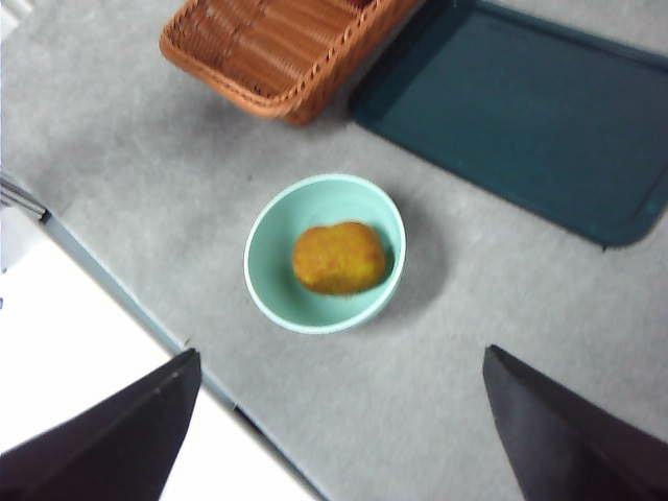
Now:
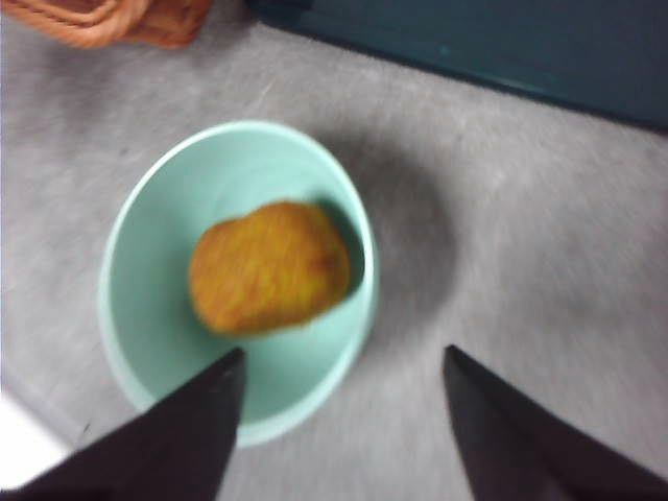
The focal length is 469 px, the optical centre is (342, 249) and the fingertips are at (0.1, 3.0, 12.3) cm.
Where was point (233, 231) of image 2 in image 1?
[325, 231]
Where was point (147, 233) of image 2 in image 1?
[273, 224]
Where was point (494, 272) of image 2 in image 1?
[465, 287]
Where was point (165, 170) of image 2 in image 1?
[295, 192]
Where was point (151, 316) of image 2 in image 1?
[265, 271]
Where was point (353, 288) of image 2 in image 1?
[383, 279]
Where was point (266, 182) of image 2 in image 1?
[344, 211]
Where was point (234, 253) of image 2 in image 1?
[324, 242]
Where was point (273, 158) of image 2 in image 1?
[355, 197]
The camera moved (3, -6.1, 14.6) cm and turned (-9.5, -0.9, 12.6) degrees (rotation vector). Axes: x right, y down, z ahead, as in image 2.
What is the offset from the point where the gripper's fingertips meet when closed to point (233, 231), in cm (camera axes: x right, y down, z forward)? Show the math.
In image 1: (325, 231)
Lens distortion: small
Corrected for the turn = (325, 231) rotated by (9.5, 0.9, -12.6) degrees = (320, 156)
Shift in x = 320 − 233 = 87 px
Pixels from centre = 320 − 342 = -22 px
Depth = (focal length × move right − pixels from centre × move ahead) / shift = (469 × 3 − (-22) × 14.6) / 87 = (1407 − (-321.2)) / 87 = 1728.2 / 87 = 19.9 cm
Right of the camera = (x − centre x) × depth / focal length = (233 − 342) × 19.9 / 469 = -4.6 cm
Down from the camera = (y − centre y) × depth / focal length = (231 − 249) × 19.9 / 469 = -0.8 cm
Offset = (right, down, depth) − fingertips = (-4.6, -0.8, 19.9) − (0.1, 3.0, 12.3) = (-4.7, -3.8, 7.6) cm
Is that point where the fingertips would close? no
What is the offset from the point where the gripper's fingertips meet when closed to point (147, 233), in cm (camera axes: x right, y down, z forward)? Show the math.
In image 1: (273, 224)
Lens distortion: small
Corrected for the turn = (273, 224) rotated by (9.5, 0.9, -12.6) degrees = (267, 161)
Shift in x = 267 − 147 = 120 px
Pixels from centre = 267 − 342 = -75 px
Depth = (focal length × move right − pixels from centre × move ahead) / shift = (469 × 3 − (-75) × 14.6) / 120 = (1407 − (-1095)) / 120 = 2502 / 120 = 20.9 cm
Right of the camera = (x − centre x) × depth / focal length = (147 − 342) × 20.9 / 469 = -8.7 cm
Down from the camera = (y − centre y) × depth / focal length = (233 − 249) × 20.9 / 469 = -0.7 cm
Offset = (right, down, depth) − fingertips = (-8.7, -0.7, 20.9) − (0.1, 3.0, 12.3) = (-8.8, -3.7, 8.6) cm
Is that point where the fingertips would close? no
